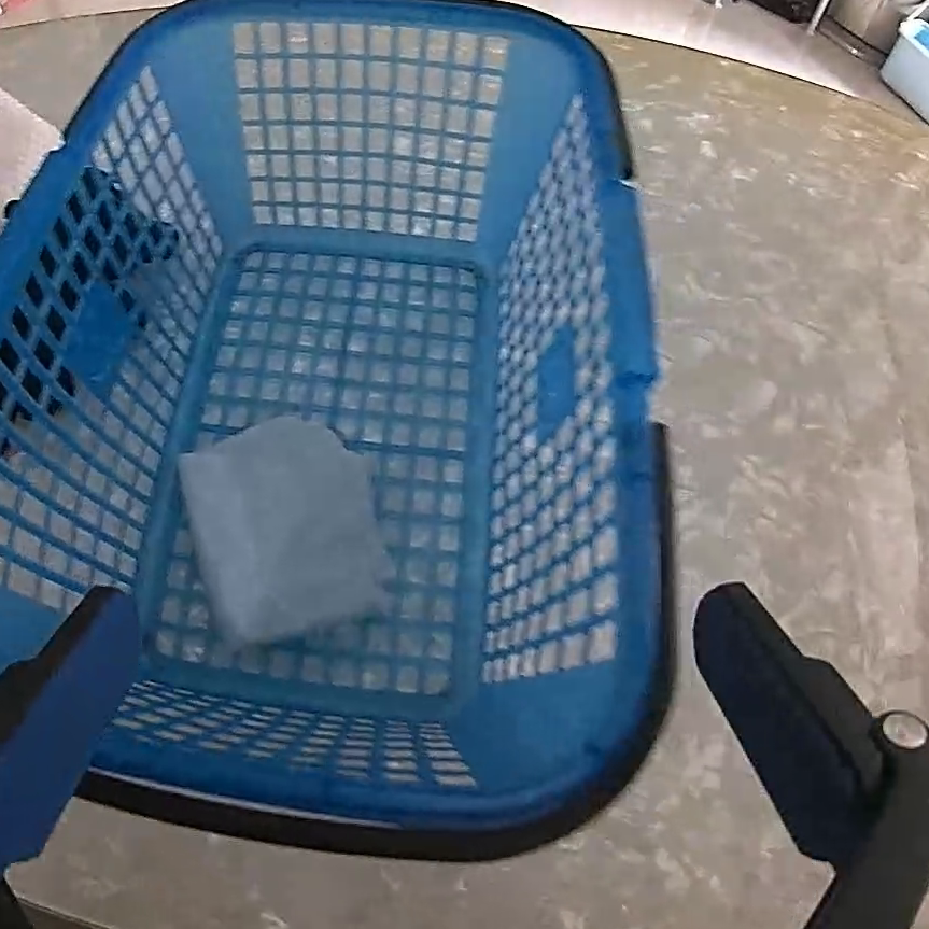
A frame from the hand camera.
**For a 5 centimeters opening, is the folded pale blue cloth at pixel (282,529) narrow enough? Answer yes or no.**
No.

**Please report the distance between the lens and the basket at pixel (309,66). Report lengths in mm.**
It's 252 millimeters away.

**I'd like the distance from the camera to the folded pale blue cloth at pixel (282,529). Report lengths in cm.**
Maybe 25.7 centimeters.

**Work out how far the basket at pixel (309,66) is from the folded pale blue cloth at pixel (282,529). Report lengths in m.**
Straight line: 0.192 meters.

